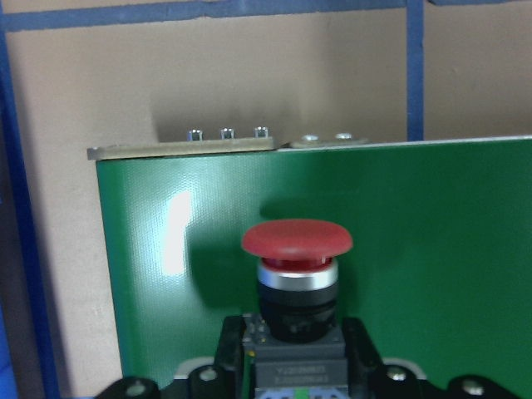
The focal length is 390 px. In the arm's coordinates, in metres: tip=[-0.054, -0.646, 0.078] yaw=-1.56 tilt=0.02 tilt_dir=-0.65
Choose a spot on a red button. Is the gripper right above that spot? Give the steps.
Red button: pixel (285, 238)
Going straight down, the gripper lands at: (298, 339)
Error right in the picture ≈ -0.006 m
Error up in the picture ≈ 0.045 m
Picture right, in the arm's axes = (cos(yaw), sin(yaw)) = (cos(-1.56), sin(-1.56)) = (0.011, -1.000)
Picture up, in the arm's axes = (-sin(yaw), cos(yaw)) = (1.000, 0.011)
Move = error right * picture right + error up * picture up = -0.006 * (0.011, -1.000) + 0.045 * (1.000, 0.011) = (0.045, 0.006) m
Goal = tip + move = (-0.054, -0.646) + (0.045, 0.006) = (-0.009, -0.640) m
Distance to move = sqrt(0.045^2 + 0.006^2) = 0.045 m
Lined up (within 0.02 m)? 0.045 >= 0.02, so no
